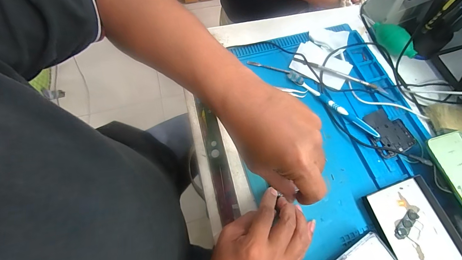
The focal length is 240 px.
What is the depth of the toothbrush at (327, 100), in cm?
41.6
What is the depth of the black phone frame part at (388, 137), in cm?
40.3
